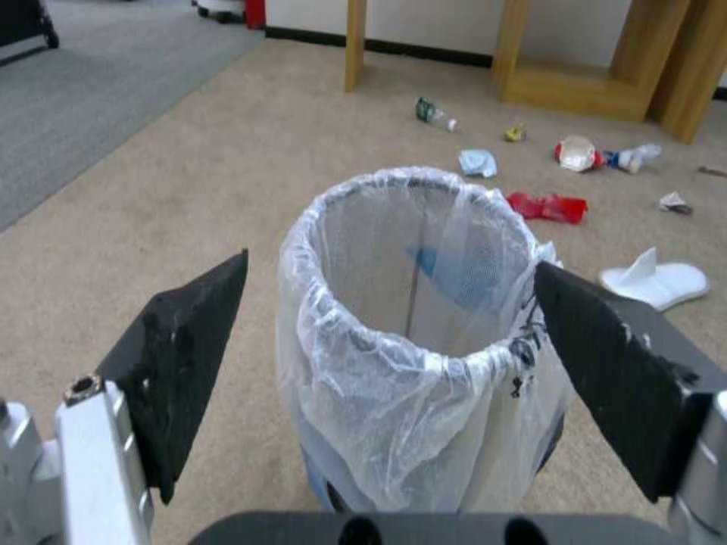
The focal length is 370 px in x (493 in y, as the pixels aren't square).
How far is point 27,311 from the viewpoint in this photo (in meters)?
0.622

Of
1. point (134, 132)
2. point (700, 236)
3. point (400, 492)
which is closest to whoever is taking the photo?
point (400, 492)

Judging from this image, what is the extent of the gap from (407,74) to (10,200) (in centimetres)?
148.8

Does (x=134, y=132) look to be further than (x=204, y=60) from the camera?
No

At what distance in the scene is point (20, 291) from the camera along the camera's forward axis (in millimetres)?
652

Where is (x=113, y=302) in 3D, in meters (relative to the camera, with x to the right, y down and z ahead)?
(-0.446, 0.036, 0.649)

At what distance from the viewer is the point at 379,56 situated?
192.9cm

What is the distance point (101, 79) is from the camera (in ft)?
4.616

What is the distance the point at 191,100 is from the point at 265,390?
1075 mm

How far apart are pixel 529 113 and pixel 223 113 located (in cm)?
118.2

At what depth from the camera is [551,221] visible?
3.110 feet

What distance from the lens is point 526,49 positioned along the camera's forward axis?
6.199ft

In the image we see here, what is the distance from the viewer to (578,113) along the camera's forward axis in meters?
1.539

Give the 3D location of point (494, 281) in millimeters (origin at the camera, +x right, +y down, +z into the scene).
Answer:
(140, 4, 397)

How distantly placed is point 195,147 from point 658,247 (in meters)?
1.256

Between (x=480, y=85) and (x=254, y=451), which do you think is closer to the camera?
(x=254, y=451)

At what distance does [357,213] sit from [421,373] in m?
0.206

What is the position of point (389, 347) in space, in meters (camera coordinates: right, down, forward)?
(0.018, 0.038, 0.260)

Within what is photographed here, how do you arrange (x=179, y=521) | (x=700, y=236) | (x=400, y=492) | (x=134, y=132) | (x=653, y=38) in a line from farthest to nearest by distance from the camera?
(x=653, y=38)
(x=134, y=132)
(x=700, y=236)
(x=179, y=521)
(x=400, y=492)

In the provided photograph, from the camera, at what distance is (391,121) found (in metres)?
1.318

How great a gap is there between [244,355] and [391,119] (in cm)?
94.1

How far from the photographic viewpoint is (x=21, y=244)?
0.731 meters
